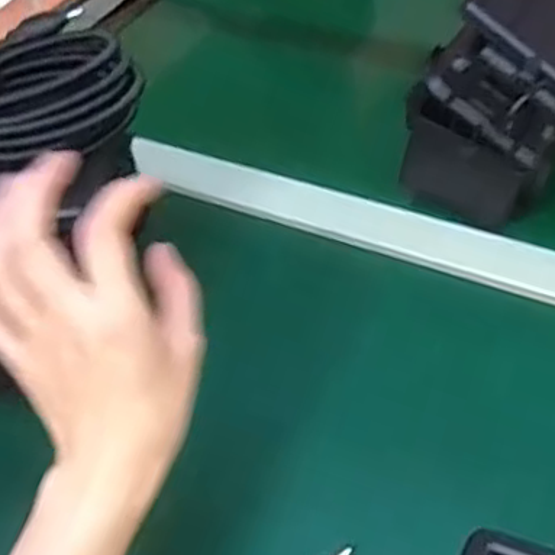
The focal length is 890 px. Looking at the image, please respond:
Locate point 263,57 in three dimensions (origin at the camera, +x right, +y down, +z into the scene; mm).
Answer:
(-18, -276, 1105)

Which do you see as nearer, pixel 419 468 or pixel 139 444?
pixel 139 444

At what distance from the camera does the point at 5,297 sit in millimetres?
427

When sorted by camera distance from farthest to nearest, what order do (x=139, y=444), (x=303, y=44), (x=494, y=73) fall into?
(x=303, y=44) > (x=494, y=73) > (x=139, y=444)

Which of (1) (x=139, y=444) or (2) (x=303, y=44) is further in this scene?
(2) (x=303, y=44)

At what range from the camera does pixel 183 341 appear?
455 millimetres

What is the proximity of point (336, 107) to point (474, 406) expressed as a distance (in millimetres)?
630

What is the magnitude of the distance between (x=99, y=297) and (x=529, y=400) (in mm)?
284

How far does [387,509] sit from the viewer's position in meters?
0.558

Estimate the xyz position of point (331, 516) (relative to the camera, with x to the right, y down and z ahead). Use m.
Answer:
(0.034, 0.142, 0.558)

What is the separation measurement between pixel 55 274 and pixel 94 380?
0.170 ft

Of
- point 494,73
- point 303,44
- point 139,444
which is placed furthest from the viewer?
point 303,44

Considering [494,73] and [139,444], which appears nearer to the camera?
[139,444]

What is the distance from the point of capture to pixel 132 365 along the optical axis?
0.425m

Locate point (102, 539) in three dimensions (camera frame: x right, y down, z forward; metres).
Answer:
(-0.077, 0.115, 0.429)

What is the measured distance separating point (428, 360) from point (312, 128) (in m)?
0.623

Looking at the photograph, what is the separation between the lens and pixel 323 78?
3.626 ft

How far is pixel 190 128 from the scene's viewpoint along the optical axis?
115.2cm

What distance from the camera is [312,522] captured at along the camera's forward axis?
0.557 meters

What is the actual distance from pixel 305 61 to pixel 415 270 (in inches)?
23.23

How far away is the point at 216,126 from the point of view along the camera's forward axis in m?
1.151

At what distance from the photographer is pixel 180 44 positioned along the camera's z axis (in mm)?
1098

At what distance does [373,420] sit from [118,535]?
0.623ft
